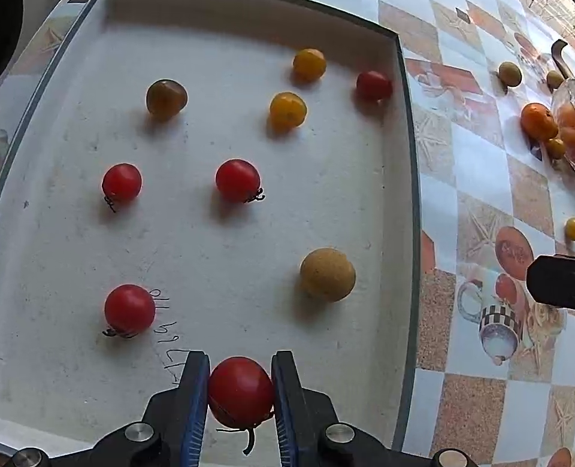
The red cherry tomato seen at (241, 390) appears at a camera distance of 10cm.
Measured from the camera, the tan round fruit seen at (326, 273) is 17cm away.
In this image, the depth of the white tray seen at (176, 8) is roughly 22cm.
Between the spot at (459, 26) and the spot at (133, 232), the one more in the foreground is the spot at (133, 232).
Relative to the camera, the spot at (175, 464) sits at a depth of 6cm.
